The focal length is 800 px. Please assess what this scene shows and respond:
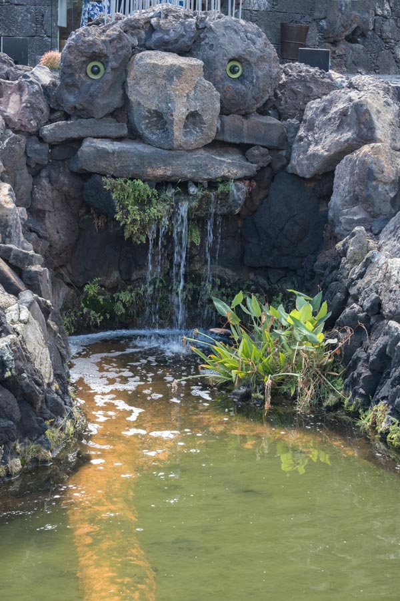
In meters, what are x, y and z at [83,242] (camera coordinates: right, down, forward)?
(-1.74, -0.86, 11.91)

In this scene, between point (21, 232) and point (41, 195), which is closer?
point (21, 232)

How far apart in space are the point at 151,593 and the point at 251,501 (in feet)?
5.07

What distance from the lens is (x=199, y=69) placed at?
36.7 ft

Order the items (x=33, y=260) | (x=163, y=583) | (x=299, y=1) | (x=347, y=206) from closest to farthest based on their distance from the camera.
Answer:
1. (x=163, y=583)
2. (x=33, y=260)
3. (x=347, y=206)
4. (x=299, y=1)

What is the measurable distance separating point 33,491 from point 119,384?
299cm

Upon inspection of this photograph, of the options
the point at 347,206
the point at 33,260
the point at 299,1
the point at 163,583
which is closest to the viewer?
the point at 163,583

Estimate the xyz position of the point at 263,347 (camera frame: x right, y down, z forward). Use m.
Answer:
(0.70, 0.53, 8.95)

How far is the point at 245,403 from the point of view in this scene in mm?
8711

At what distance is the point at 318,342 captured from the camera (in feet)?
27.8

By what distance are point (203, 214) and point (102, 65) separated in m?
2.50

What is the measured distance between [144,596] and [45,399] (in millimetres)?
2648

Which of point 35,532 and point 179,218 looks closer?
point 35,532

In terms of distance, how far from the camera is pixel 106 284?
39.7ft

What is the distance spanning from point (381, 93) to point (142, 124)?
11.0 ft

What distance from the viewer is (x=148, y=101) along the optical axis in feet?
36.5

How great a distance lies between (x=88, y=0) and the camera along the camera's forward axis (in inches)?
626

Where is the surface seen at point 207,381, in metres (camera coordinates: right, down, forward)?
(0.09, 0.96, 9.48)

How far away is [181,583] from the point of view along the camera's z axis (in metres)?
4.95

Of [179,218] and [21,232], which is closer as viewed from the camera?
[21,232]

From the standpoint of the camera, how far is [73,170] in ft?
37.3

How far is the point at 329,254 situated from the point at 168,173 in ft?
8.34

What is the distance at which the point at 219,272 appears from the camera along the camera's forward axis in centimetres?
1238
